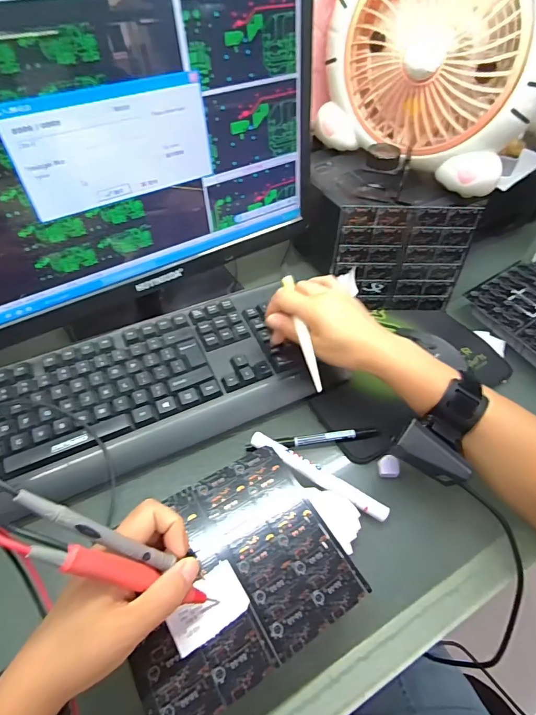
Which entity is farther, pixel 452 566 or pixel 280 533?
pixel 452 566

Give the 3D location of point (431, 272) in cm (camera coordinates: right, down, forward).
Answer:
(21.3, -11.1, 51.9)

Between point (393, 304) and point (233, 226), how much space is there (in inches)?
9.51

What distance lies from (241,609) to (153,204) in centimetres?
50.5

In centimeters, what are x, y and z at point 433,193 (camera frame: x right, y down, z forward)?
(22.5, -22.3, 54.0)

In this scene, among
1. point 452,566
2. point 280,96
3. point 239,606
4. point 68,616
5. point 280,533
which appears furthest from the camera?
point 280,96

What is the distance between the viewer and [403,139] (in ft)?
1.659

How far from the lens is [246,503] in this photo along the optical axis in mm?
345

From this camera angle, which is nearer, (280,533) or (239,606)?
(239,606)

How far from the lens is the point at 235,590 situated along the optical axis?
302mm

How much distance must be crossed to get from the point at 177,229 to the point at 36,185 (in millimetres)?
257

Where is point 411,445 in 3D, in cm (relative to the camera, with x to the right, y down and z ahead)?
(12.8, 7.8, 35.4)

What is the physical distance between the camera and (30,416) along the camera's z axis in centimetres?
38.7

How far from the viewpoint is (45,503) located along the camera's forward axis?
221 millimetres

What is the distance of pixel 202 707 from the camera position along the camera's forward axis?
0.259m

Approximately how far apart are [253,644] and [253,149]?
46.4 centimetres

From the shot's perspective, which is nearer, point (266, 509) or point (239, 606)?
point (239, 606)

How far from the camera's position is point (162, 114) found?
1.207 ft

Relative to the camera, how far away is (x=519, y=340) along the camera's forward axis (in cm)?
50.7

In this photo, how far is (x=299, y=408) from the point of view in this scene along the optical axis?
445mm

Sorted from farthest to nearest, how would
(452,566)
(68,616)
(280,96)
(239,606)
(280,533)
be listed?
(280,96) → (452,566) → (280,533) → (239,606) → (68,616)

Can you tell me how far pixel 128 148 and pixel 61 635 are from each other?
0.383m

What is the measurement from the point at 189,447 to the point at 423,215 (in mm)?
376
